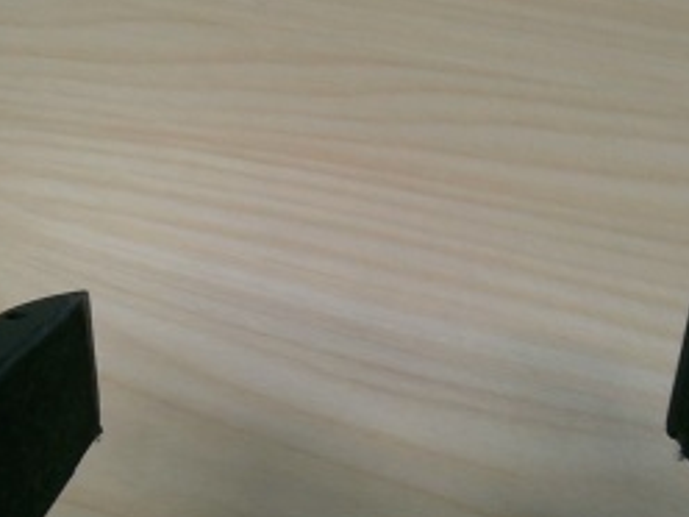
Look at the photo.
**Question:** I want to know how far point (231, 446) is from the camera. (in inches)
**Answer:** 4.8 inches.

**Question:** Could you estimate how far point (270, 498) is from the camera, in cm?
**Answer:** 11.7 centimetres.

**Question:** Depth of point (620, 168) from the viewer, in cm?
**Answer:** 16.4 centimetres.

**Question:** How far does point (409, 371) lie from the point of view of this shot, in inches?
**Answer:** 5.2 inches.

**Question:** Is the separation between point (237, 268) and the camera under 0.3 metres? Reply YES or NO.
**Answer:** YES.

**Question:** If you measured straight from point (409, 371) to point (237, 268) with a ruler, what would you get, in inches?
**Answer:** 1.9 inches.

